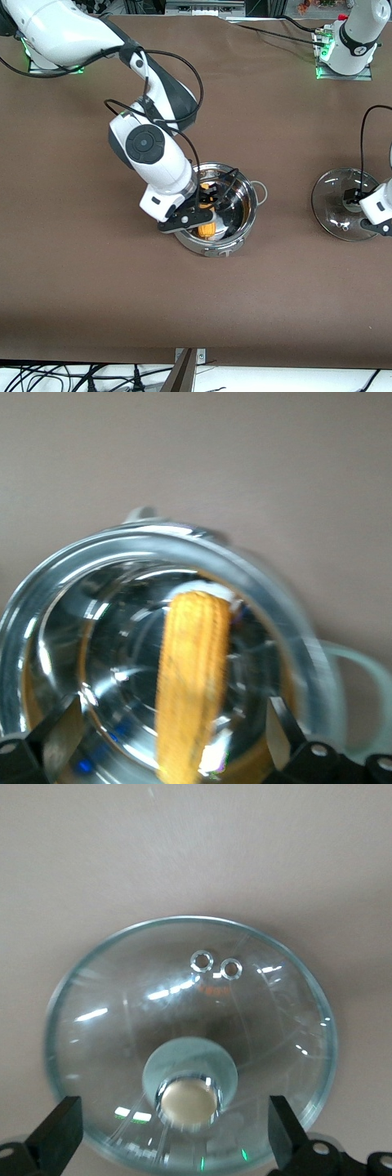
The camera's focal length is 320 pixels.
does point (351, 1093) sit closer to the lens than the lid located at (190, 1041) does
no
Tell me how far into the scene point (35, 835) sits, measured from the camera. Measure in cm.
22 cm
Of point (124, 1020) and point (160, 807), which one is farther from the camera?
point (124, 1020)
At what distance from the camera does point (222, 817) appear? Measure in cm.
22 cm
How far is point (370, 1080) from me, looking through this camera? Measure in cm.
27 cm
